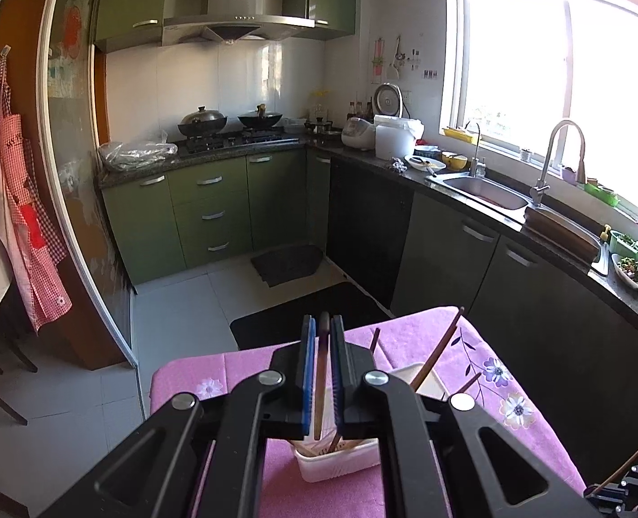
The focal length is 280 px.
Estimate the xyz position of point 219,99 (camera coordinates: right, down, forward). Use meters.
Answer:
(-0.713, -1.141, 1.648)

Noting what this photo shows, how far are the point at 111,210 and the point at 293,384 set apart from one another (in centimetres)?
162.6

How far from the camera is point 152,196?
1.303 metres

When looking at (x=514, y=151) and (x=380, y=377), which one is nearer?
(x=380, y=377)

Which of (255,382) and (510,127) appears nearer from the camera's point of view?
(255,382)

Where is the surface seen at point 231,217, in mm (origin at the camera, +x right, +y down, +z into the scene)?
(-543, -258, 1646)

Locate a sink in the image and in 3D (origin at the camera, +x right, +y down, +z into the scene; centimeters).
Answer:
(485, 188), at (78.1, -33.0, 109.4)

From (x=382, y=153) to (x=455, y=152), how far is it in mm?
471

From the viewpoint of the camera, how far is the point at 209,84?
1554 millimetres

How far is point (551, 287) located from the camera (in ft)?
2.008

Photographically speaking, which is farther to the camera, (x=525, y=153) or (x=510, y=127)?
(x=510, y=127)

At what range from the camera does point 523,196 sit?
0.978 m

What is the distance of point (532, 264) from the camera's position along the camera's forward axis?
0.660 meters

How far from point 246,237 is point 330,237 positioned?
0.559 m

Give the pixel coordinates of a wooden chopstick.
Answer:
(321,376)

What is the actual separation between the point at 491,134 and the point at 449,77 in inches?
16.34

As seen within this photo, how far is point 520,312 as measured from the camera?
0.731 meters

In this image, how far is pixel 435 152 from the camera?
4.039ft

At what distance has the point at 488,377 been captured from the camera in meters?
0.379
